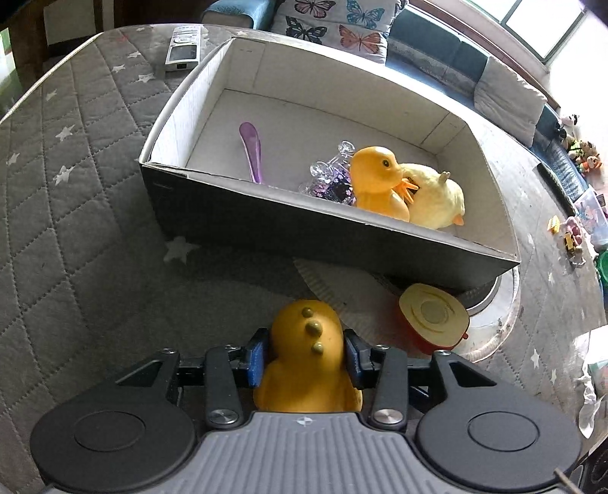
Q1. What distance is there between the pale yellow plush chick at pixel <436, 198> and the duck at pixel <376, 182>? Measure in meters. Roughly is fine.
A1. 0.06 meters

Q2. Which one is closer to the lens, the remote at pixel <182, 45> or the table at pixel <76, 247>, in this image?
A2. the table

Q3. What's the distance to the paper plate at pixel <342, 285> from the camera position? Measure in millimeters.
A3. 204 millimeters

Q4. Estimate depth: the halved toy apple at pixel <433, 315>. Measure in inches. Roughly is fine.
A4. 7 inches

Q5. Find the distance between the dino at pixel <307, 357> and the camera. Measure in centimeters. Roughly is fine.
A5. 12 centimeters

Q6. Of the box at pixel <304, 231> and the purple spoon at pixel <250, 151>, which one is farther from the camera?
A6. the purple spoon

